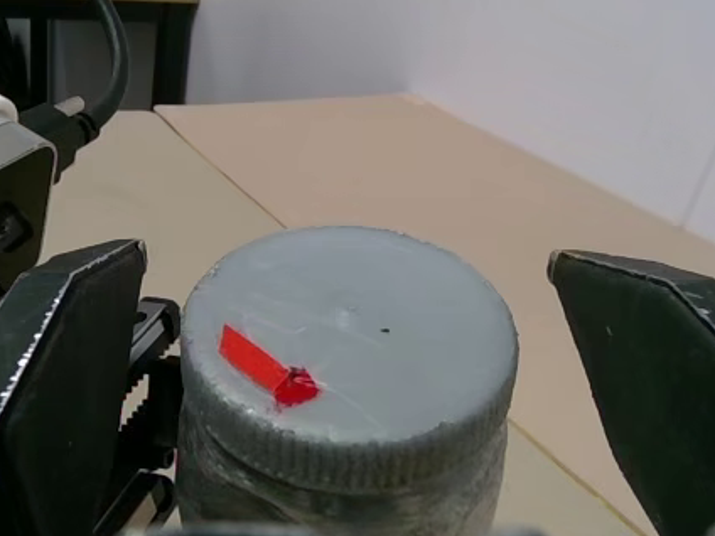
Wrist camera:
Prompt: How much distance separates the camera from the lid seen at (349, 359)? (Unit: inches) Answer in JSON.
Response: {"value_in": 3.1}

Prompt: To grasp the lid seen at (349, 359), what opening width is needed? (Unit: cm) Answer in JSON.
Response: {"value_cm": 4.4}

